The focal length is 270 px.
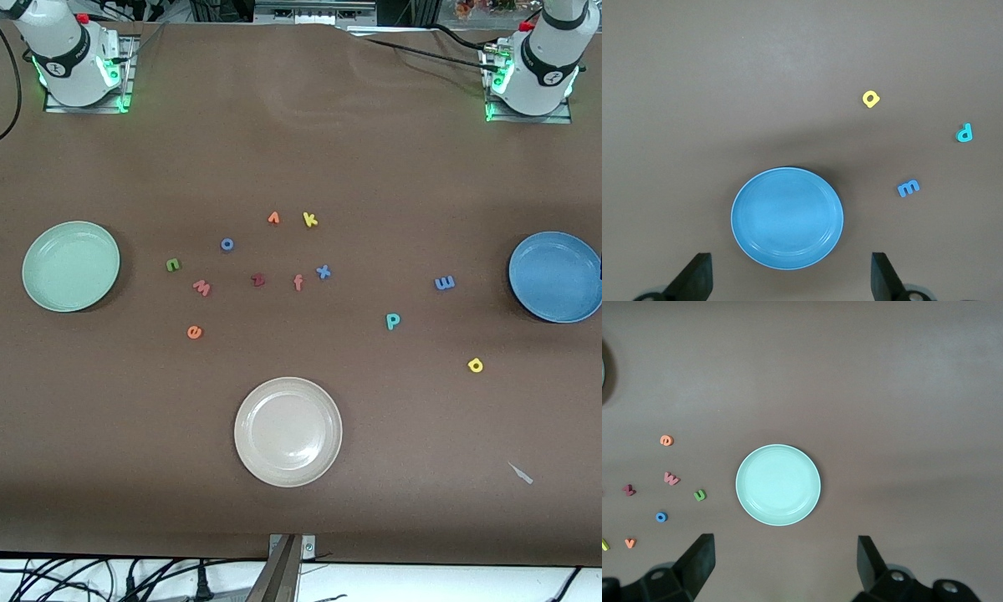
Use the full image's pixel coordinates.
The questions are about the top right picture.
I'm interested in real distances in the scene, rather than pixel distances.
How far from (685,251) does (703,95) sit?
295mm

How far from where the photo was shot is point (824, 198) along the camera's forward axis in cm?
48.6

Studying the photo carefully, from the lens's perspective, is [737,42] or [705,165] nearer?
[737,42]

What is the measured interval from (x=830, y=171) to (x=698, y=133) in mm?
237

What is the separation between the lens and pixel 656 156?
474mm

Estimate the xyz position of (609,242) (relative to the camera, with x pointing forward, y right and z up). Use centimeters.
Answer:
(50.8, -35.9, -17.1)

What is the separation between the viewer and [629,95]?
45.1 centimetres

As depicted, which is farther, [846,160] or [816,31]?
[846,160]

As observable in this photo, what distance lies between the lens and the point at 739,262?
52.2 centimetres

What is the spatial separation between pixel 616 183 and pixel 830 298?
459 mm

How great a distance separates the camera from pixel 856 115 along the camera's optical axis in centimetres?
46.2

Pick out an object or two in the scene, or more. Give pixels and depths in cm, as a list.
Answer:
- blue plate (785, 218): 49.6 cm

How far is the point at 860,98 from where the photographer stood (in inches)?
17.95

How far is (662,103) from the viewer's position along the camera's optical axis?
1.491ft

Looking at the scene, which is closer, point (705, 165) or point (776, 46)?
point (776, 46)

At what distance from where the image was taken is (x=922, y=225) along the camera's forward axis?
0.51 metres

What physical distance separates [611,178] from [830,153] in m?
0.39

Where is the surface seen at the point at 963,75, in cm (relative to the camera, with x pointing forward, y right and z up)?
(44.8, 27.0, 12.6)
